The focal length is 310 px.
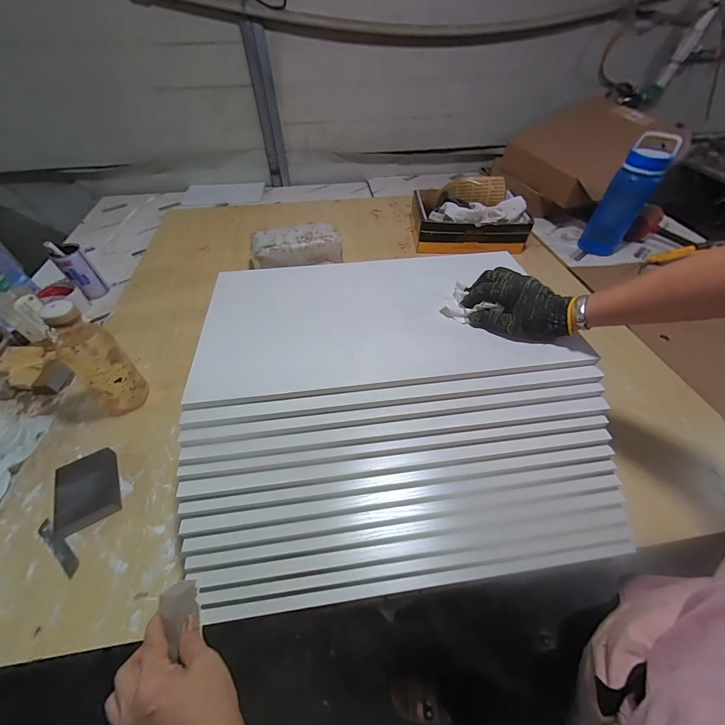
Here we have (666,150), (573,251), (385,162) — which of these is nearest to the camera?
(666,150)

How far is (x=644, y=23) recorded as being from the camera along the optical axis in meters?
1.091

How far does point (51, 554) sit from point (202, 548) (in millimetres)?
219

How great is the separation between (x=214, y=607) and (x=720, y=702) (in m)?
0.430

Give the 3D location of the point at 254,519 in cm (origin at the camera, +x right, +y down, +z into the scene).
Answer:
(-12.9, 18.8, 37.4)

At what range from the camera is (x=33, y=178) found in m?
1.144

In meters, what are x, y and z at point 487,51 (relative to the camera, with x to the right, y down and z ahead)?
(0.427, -1.061, 1.067)

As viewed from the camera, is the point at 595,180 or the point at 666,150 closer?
the point at 666,150

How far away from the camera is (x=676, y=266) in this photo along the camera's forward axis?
340 mm

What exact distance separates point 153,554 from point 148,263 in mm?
761

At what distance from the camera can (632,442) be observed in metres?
0.534

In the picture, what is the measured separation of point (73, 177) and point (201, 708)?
5.410ft

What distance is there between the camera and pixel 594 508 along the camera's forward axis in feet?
1.374

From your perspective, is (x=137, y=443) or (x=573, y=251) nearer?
(x=137, y=443)

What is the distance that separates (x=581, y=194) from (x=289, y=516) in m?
1.158

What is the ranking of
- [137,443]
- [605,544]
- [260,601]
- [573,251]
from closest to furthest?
[260,601], [605,544], [137,443], [573,251]

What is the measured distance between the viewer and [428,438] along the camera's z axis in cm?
40.5

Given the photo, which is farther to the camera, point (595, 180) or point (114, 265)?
point (595, 180)

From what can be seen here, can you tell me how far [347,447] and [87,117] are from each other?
1455mm

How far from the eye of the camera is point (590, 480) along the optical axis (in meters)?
0.420

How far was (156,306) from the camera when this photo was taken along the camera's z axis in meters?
0.746

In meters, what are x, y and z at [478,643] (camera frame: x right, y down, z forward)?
(0.374, 0.909, 1.010)

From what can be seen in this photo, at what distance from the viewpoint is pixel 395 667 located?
0.957 m
